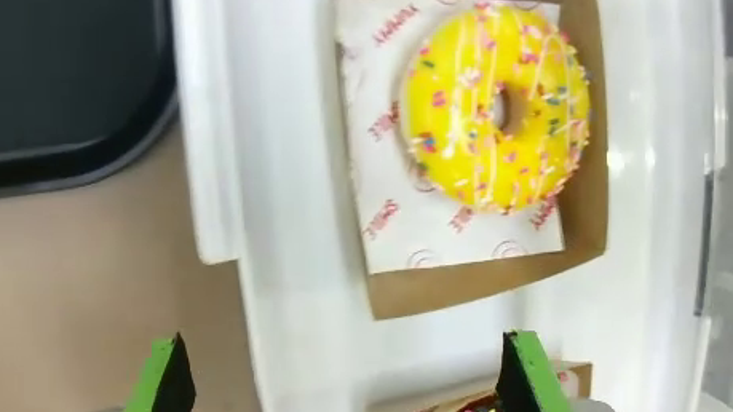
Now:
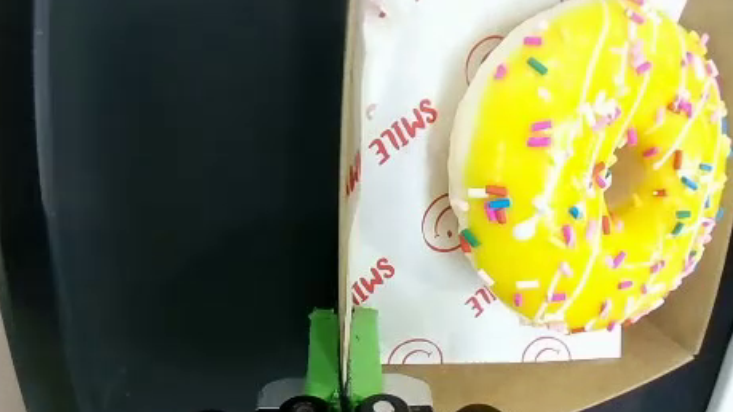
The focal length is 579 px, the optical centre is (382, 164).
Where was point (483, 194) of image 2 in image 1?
moved
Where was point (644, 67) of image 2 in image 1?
moved
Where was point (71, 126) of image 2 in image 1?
out of view
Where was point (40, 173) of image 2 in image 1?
out of view
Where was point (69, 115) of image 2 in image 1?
out of view
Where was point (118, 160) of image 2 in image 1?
out of view
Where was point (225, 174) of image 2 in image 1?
out of view
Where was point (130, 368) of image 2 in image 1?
out of view
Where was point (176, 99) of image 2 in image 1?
out of view
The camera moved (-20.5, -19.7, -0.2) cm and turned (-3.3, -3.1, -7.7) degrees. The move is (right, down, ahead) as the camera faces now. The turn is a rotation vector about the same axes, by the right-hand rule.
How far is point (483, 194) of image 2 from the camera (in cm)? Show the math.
Match in image 1: it moved, so can't triangulate
Depth by eye ≈ 12.0 cm
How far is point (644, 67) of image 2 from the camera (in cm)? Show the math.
Match in image 1: it moved, so can't triangulate
Depth by eye ≈ 12.1 cm
